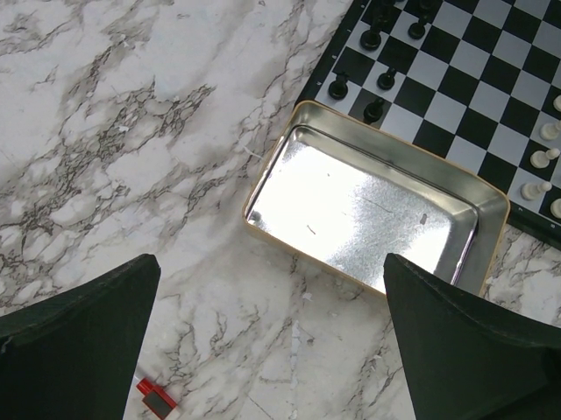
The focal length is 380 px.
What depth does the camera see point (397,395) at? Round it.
approx. 12 inches
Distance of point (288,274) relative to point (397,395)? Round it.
approx. 5 inches
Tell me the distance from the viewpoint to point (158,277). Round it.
approx. 6 inches
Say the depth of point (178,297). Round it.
approx. 13 inches
